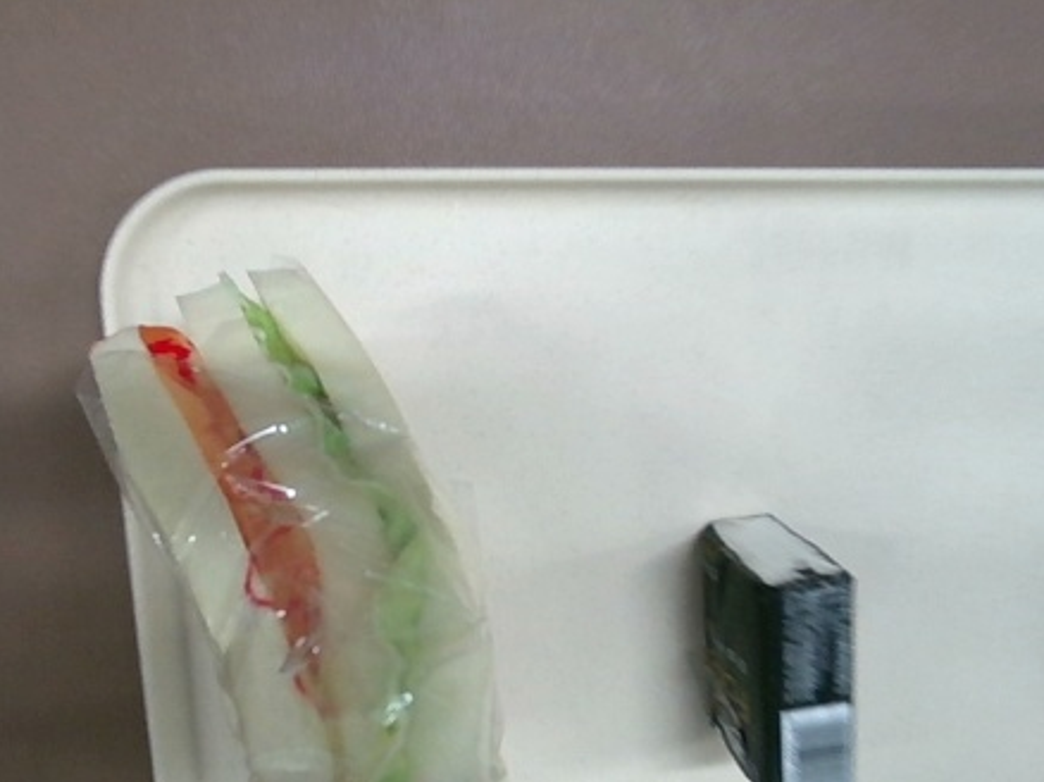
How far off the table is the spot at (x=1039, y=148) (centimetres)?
0.0 centimeters
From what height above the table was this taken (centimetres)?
27.5 centimeters
